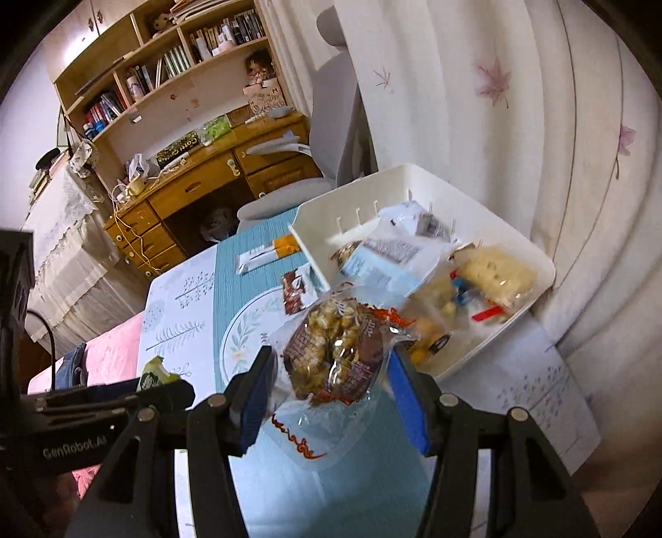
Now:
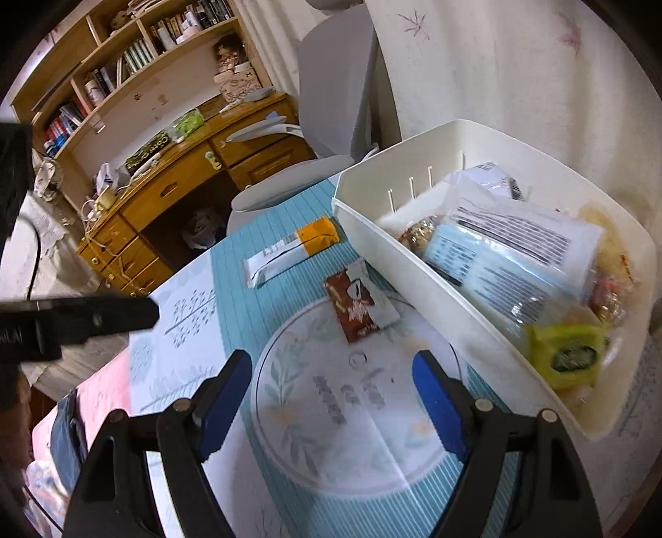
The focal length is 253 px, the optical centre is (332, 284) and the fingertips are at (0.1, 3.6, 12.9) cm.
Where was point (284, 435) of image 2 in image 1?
[235, 366]
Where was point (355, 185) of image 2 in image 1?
[311, 213]
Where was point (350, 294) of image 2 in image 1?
[293, 285]
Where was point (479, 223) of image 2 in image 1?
[373, 245]
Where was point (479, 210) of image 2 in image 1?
[378, 238]
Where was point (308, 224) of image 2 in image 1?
[282, 236]
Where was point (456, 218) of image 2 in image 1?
[362, 242]
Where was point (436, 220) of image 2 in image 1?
[357, 244]
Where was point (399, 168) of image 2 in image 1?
[349, 202]
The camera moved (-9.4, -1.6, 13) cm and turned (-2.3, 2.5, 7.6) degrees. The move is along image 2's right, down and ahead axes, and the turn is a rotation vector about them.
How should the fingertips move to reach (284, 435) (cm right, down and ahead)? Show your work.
In image 1: (235, 366)
Lens distortion: too large to triangulate
Depth ~ 20.2 cm
Right of the camera ~ -4.4 cm
Down from the camera ~ 14.0 cm
From the fingertips = (right, down, depth) - fingertips = (-4.4, 14.0, 20.2) - (0.1, 3.6, 12.9) = (-4.5, 10.4, 7.3) cm
Between the fingers? no
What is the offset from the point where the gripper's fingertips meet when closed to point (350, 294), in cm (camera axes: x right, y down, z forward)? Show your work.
In image 1: (293, 285)
Lens distortion: small
Without the rotation = (293, 285) rotated by (2.3, -2.5, -7.6) degrees = (281, 281)
Shift in x = 281 - 350 = -69 px
Pixels from centre = 281 - 332 = -51 px
Depth = (focal length * move right - pixels from centre * move ahead) / shift = (253 * (-9.4) - (-51) * 13) / (-69) = (-2378.2 - (-663)) / (-69) = -1715.2 / (-69) = 24.9 cm
Right of the camera ~ 1.9 cm
Down from the camera ~ 0.9 cm
From the fingertips = (right, down, depth) - fingertips = (1.9, 0.9, 24.9) - (0.1, 3.6, 12.9) = (1.8, -2.7, 12.0) cm
Between the fingers? no
